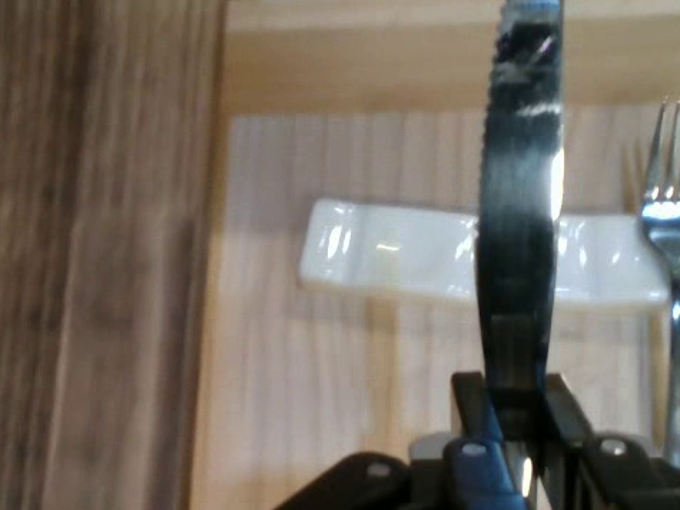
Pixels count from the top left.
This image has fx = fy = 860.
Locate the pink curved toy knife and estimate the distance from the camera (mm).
No pink curved toy knife in view, so I can't say.

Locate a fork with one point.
[672, 215]

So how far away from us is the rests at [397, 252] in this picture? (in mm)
407 mm

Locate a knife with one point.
[523, 188]

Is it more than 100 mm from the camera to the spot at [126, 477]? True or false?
True

